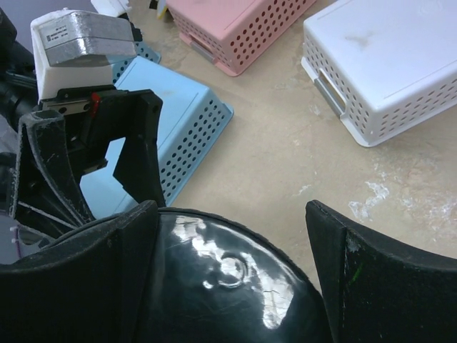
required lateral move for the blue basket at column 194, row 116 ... left
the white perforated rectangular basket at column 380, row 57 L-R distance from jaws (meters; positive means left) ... -0.19
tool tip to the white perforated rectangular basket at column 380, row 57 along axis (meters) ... 0.26
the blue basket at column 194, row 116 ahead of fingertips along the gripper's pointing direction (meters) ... 0.26
